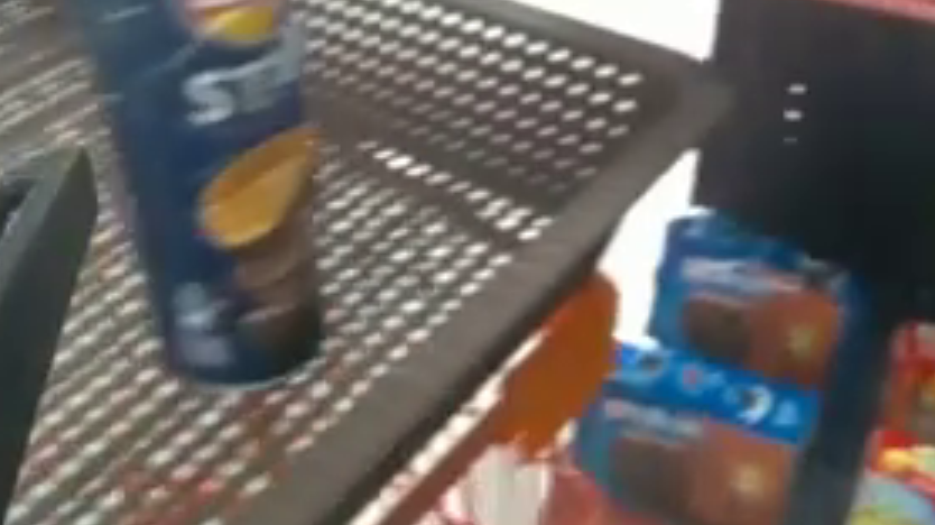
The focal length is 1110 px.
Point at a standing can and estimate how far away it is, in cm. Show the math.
Pixel: (200, 75)
Edge pixels: (105, 108), (302, 85)
Span in pixels = sqrt((302 - 105)**2 + (108 - 85)**2) = 198 px
True span ~ 5.5 cm
Distance = focal length * true span / span in pixels = 1110 * 5.5 / 198 = 30.8 cm
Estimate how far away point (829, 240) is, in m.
0.718
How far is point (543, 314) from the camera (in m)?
0.337
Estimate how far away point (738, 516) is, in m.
0.659
